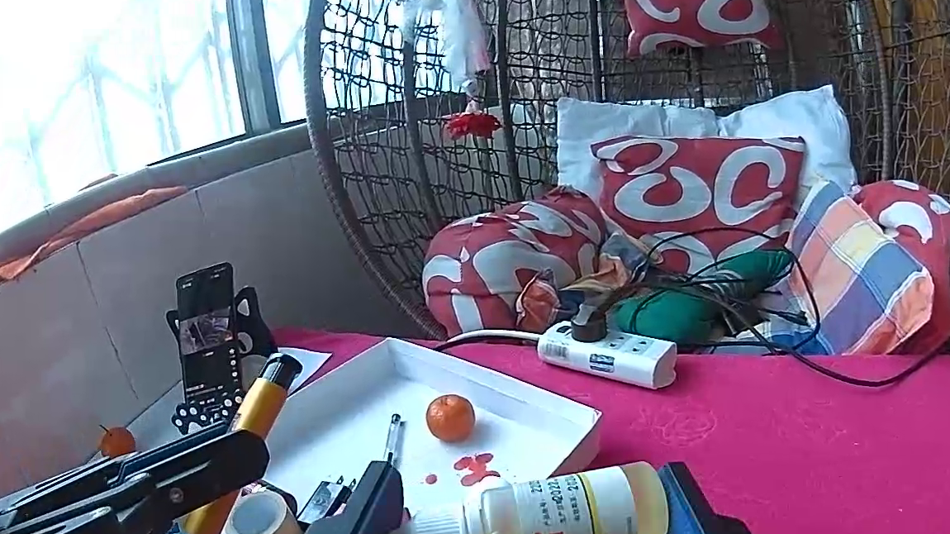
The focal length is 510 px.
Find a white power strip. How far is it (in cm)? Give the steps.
Pixel: (625, 357)
Edge pixels: (539, 338), (674, 368)
Size in pixels = √((674 − 539)² + (368 − 338)²) = 138 px
True size ≈ 13.3 cm
Depth = focal length × true size / size in pixels = 510 × 13.3 / 138 = 49.2 cm
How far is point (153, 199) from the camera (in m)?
0.510
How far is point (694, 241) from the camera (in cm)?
80.4
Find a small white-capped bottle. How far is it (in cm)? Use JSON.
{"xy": [511, 529], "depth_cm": 9.9}
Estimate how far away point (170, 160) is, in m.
0.616
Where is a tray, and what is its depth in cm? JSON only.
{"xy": [332, 425], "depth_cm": 45.4}
